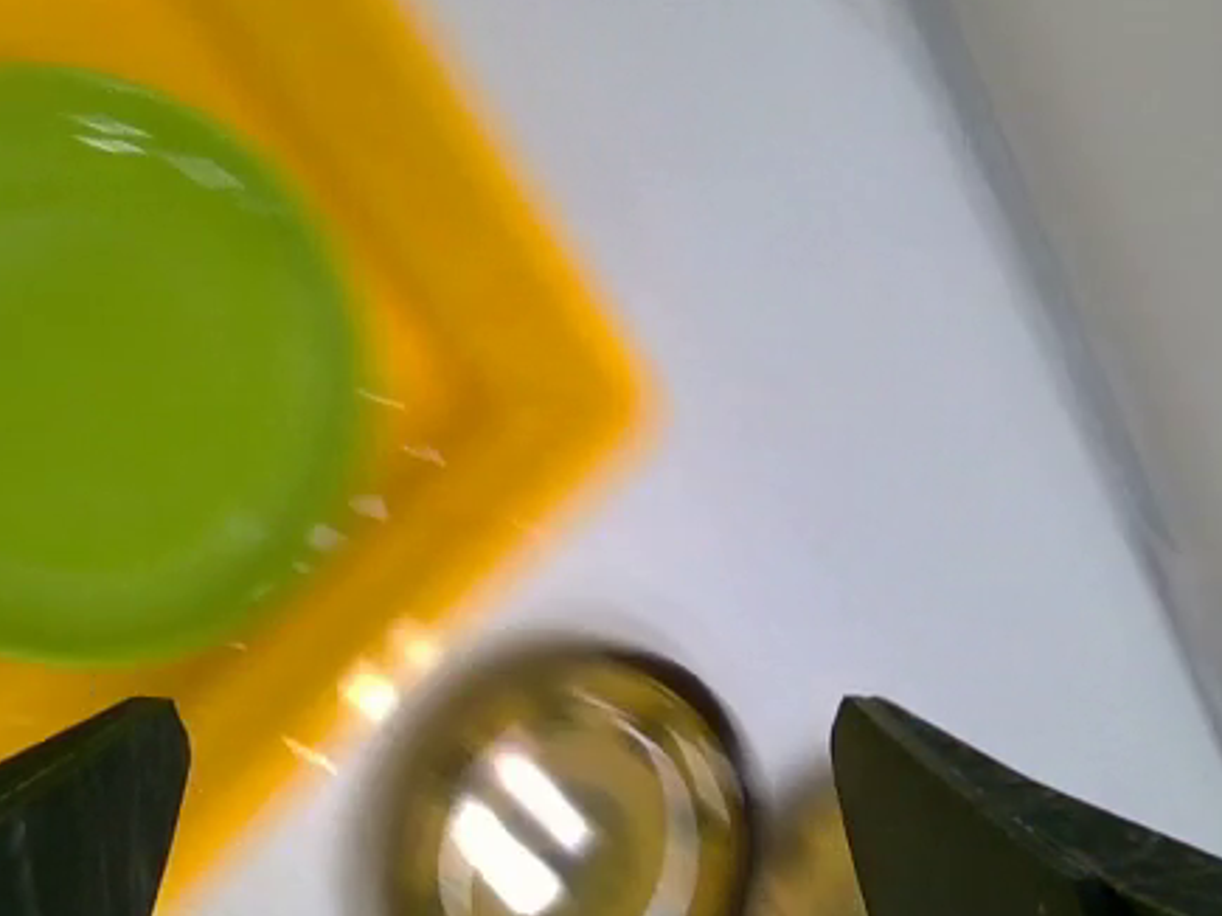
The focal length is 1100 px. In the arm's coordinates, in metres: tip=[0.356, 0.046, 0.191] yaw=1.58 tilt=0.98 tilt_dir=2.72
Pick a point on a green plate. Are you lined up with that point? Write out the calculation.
Green plate: pixel (43, 324)
Where the gripper would land if it went straight down: (186, 642)
Error right in the picture ≈ -0.034 m
Error up in the picture ≈ 0.082 m
Picture right, in the arm's axes = (cos(yaw), sin(yaw)) = (cos(1.58), sin(1.58)) = (-0.009, 1.000)
Picture up, in the arm's axes = (-sin(yaw), cos(yaw)) = (-1.000, -0.009)
Move = error right * picture right + error up * picture up = -0.034 * (-0.009, 1.000) + 0.082 * (-1.000, -0.009) = (-0.082, -0.035) m
Target = tip + move = (0.356, 0.046) + (-0.082, -0.035) = (0.274, 0.011) m
Distance to move = sqrt((-0.082)^2 + (-0.035)^2) = 0.089 m
Lined up (within 0.02 m)? 0.089 >= 0.02, so no
